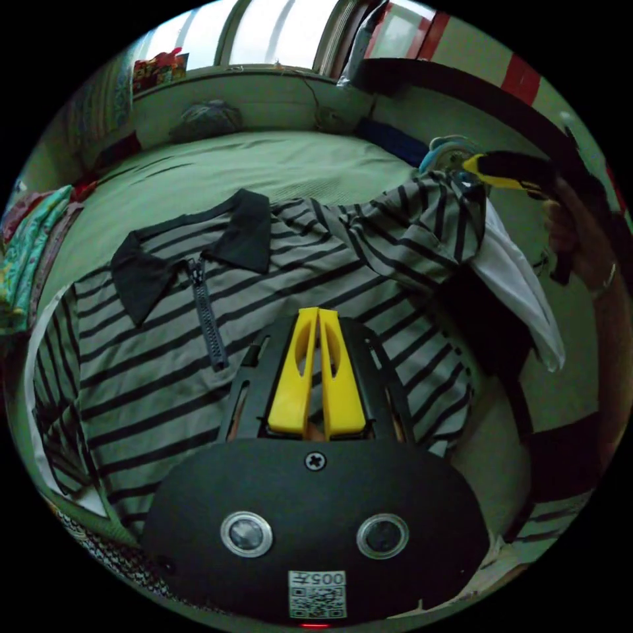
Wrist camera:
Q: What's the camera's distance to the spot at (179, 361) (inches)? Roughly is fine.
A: Maybe 7 inches.
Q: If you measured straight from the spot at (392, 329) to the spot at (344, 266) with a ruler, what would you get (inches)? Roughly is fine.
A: 5 inches
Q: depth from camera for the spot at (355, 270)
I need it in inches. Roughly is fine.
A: It's roughly 11 inches from the lens.
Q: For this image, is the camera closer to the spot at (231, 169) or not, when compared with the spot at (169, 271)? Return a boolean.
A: False
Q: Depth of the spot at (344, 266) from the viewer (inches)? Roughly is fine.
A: Its depth is about 11 inches.
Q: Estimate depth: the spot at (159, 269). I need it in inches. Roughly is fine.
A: About 9 inches from the camera.
